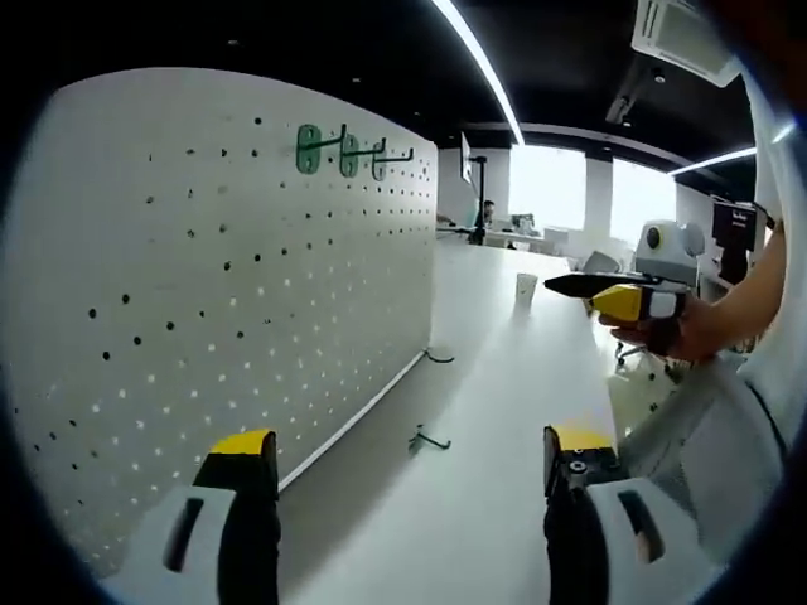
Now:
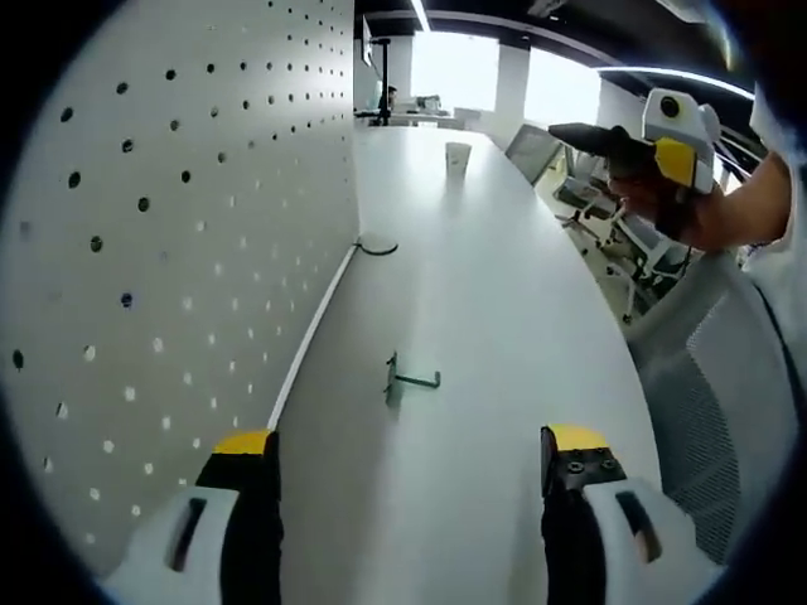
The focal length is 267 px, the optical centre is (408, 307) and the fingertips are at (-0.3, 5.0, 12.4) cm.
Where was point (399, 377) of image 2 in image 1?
[421, 435]
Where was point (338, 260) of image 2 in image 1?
[406, 360]
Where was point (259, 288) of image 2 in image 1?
[332, 367]
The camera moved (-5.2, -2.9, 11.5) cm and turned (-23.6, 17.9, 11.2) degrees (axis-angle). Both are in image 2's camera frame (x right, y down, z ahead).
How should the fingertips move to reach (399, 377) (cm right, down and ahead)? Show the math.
Same point in image 1: (421, 435)
Lens distortion: too large to triangulate
Depth ≈ 20.7 cm
Right of the camera = (x − centre x) × depth ÷ focal length = (399 − 408) × 20.7 ÷ 267 = -0.7 cm
Down from the camera = (y − centre y) × depth ÷ focal length = (377 − 307) × 20.7 ÷ 267 = 5.4 cm
From the fingertips = (right, down, depth) − fingertips = (-0.7, 5.4, 20.7) − (-0.3, 5.0, 12.4) = (-0.4, 0.4, 8.3) cm
Between the fingers? no
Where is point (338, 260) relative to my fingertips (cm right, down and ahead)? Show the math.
Same point in image 1: (406, 360)
Lens distortion: too large to triangulate
Depth ≈ 29.9 cm
Right of the camera ≈ -8.1 cm
Down from the camera ≈ -5.5 cm
From the fingertips = (right, down, depth) − fingertips = (-8.1, -5.5, 29.9) − (-0.3, 5.0, 12.4) = (-7.8, -10.5, 17.5) cm
Between the fingers? no
